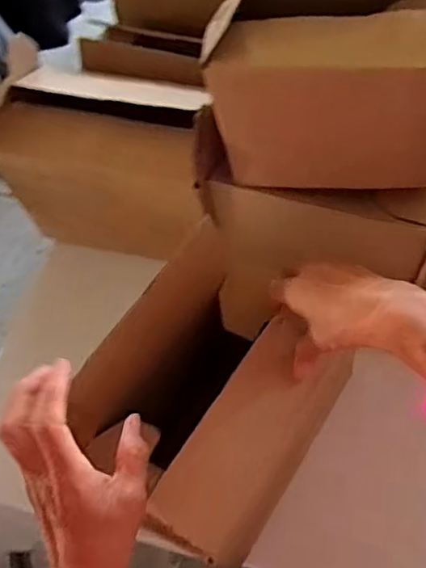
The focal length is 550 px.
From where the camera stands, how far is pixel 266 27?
44.8 cm

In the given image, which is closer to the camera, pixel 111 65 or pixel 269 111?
pixel 269 111

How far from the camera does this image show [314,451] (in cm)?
63.5

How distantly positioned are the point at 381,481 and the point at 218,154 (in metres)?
0.393

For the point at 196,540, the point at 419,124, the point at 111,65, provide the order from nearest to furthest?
the point at 196,540 < the point at 419,124 < the point at 111,65

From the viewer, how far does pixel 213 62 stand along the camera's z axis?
18.30 inches

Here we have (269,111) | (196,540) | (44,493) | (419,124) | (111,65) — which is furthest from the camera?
(111,65)

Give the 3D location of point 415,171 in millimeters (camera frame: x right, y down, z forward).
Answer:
(188, -104, 489)

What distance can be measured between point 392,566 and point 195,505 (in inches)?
11.53

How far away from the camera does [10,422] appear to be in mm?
366

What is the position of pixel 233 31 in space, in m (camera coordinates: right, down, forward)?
(0.018, -0.209, 0.454)

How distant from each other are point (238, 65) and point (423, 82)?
0.155 metres

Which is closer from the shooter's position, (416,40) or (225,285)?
(416,40)

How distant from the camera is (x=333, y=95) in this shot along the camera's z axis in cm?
46.7

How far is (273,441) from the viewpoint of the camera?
44.2cm

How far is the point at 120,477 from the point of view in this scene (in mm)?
382

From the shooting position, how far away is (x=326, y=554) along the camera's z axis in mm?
601

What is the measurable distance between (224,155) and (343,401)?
0.306 metres

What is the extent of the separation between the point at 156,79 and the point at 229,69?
0.279 m

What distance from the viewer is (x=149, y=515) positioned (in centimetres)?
40.1

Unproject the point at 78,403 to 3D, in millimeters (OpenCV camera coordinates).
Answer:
(-97, 88, 434)

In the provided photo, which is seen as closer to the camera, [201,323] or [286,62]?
[286,62]

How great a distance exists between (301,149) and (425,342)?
25.6 cm
